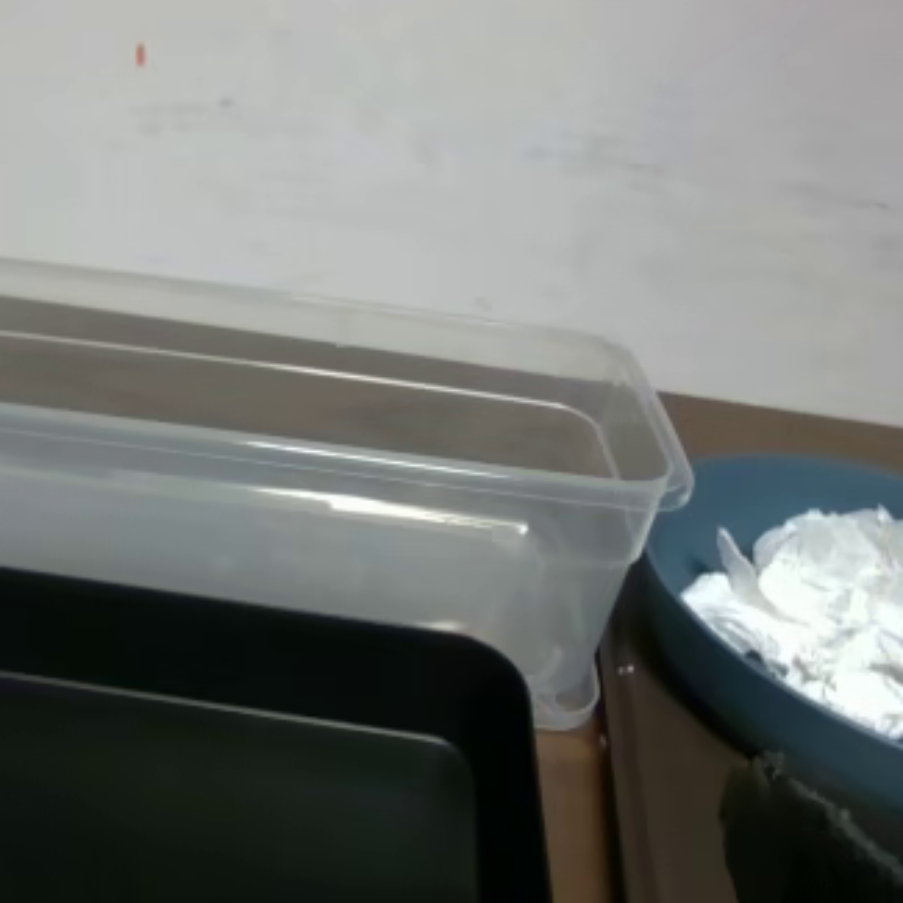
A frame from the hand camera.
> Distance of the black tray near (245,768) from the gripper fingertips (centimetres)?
The fingertips are 21.5 centimetres from the black tray near (245,768).
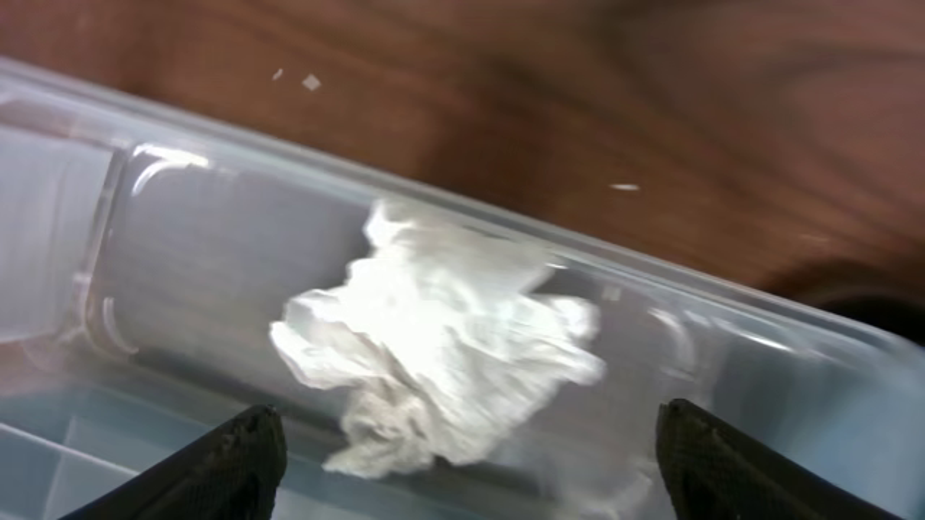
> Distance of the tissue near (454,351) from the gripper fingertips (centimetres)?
The fingertips are 10.6 centimetres from the tissue near (454,351).
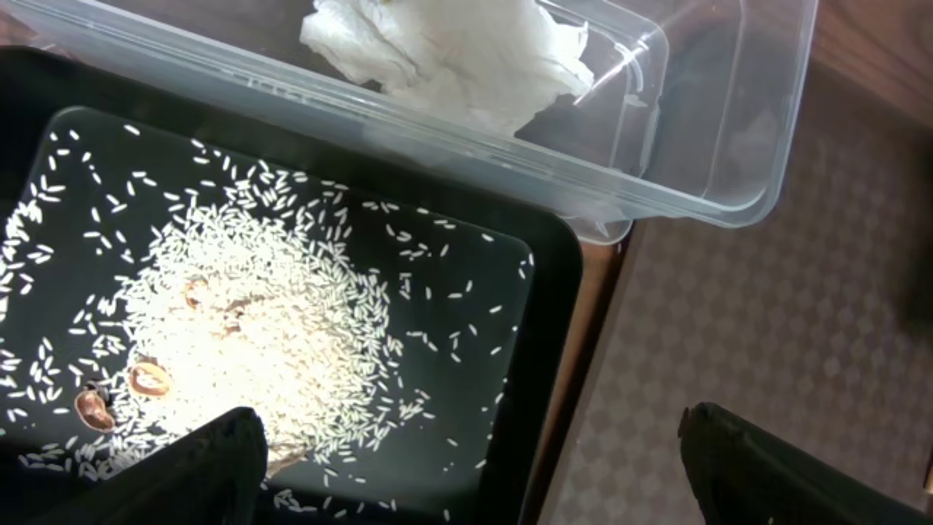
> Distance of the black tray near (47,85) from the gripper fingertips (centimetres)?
The fingertips are 24.0 centimetres from the black tray near (47,85).
